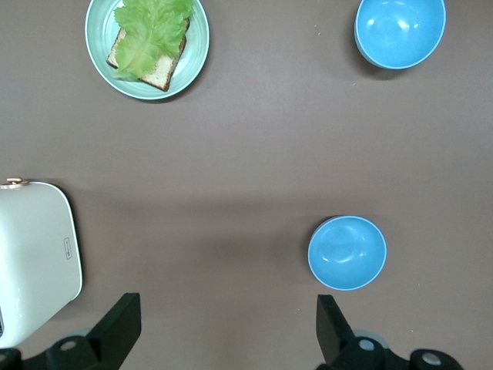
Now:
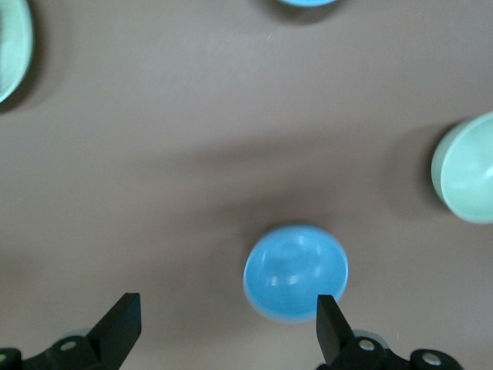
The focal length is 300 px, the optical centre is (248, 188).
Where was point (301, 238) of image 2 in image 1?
[351, 229]
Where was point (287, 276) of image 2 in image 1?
[335, 258]
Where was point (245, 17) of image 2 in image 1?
[341, 68]
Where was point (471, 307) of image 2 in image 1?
[476, 315]
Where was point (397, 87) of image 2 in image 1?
[437, 131]
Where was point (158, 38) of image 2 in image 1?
[282, 71]
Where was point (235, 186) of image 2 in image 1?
[311, 181]
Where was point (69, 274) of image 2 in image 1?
[173, 226]
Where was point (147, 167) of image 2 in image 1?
[252, 156]
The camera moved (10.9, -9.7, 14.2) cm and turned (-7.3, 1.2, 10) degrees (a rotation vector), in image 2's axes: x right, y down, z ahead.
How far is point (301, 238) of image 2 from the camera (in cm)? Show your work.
Same point in image 1: (351, 229)
Lens distortion: small
Corrected for the turn = (351, 229) rotated by (7.3, -1.2, -10) degrees = (346, 173)
Shift in y = 173 - 238 = -65 px
Pixels from centre = 173 - 188 = -15 px
Depth = (focal length * move down - pixels from centre * move ahead) / shift = (300 * (-9.7) - (-15) * 14.2) / (-65) = (-2910 - (-213)) / (-65) = -2697 / (-65) = 41.5 cm
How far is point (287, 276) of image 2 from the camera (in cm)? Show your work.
Same point in image 1: (335, 258)
Lens distortion: small
Corrected for the turn = (335, 258) rotated by (7.3, -1.2, -10) degrees = (334, 203)
Shift in y = 203 - 276 = -73 px
Pixels from centre = 203 - 188 = 15 px
Depth = (focal length * move down - pixels from centre * move ahead) / shift = (300 * (-9.7) - 15 * 14.2) / (-73) = (-2910 - 213) / (-73) = -3123 / (-73) = 42.8 cm
